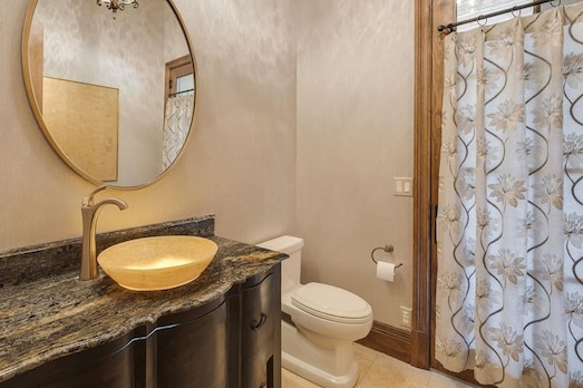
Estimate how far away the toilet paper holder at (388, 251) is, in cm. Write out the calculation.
Edge pixels: (370, 256), (403, 263)
True size ≈ 21.5 cm
Size in the image = √((403 - 370)² + (263 - 256)²) = 34 px
Focal length ≈ 310 px
Depth = focal length × true size / size in the image = 310 × 21.5 / 34 = 196.0 cm
